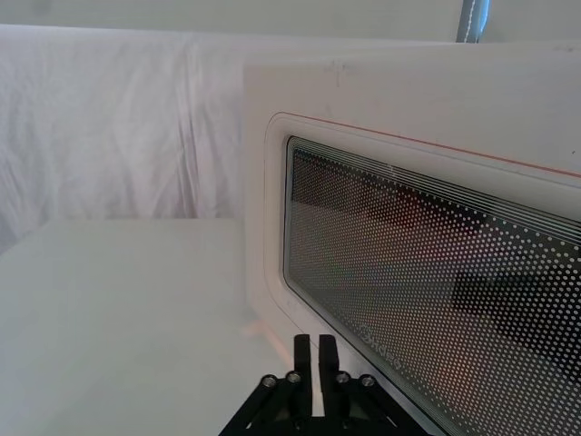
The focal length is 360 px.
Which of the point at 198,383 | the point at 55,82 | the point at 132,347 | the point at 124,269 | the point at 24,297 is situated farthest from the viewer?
the point at 55,82

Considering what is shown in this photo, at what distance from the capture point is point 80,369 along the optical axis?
12.30 inches

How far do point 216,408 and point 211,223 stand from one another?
371 millimetres

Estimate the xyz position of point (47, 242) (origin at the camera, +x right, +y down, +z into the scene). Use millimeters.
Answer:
(-363, 34, 527)

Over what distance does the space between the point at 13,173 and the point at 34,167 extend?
42mm

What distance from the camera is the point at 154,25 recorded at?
75.9cm

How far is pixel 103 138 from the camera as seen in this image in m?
0.633

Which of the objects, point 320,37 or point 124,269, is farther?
point 320,37

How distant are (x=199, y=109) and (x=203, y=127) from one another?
3.2cm

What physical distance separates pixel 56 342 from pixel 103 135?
1.338ft

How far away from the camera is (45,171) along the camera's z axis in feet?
2.120

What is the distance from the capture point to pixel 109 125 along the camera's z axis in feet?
2.056

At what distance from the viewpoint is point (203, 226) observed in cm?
60.0

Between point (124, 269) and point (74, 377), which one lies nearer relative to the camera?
point (74, 377)

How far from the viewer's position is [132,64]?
596 millimetres

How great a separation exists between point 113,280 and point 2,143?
398 millimetres

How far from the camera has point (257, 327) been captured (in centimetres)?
36.7

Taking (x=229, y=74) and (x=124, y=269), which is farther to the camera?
(x=229, y=74)

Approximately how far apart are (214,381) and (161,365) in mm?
54

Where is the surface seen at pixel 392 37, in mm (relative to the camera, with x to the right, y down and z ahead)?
(233, -424, 835)

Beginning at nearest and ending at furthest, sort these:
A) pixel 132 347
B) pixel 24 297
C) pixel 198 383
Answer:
pixel 198 383, pixel 132 347, pixel 24 297

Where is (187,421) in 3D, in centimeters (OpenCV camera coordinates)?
(-7.9, 15.3, 26.8)

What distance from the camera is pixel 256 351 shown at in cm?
33.7
